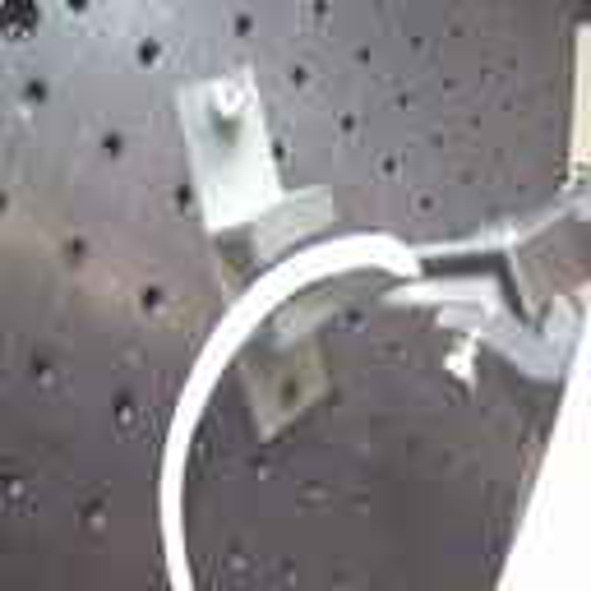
Input: Which is farther out, the spot at pixel 325,233 or the spot @ 251,219? Tell me briefly.
Output: the spot at pixel 325,233
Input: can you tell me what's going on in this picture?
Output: a gripper is holding the end of a white cable that curves down through the view. behind it is a dark board full of holes, with a grey bracket fastened to it by a bolt.
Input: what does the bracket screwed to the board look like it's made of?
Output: it looks like it's made of grey metal.
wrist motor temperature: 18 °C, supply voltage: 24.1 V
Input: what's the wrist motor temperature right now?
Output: 18 °C
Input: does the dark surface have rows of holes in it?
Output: yes, it's covered in evenly spaced holes.
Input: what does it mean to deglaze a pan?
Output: adding liquid to loosen the browned bits
